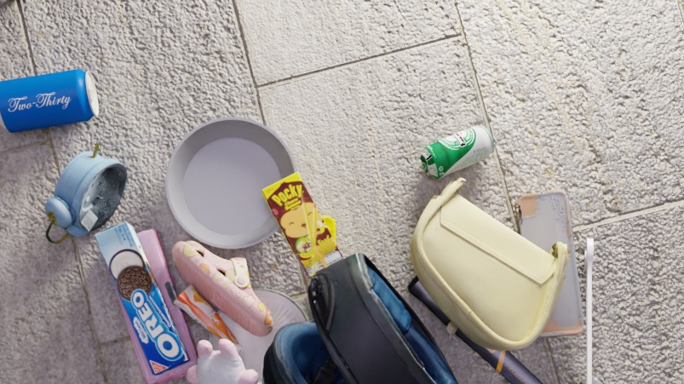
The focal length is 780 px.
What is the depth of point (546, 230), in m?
1.121
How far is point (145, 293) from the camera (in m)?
1.122
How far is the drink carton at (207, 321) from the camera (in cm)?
115.5
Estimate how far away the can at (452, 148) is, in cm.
117.9
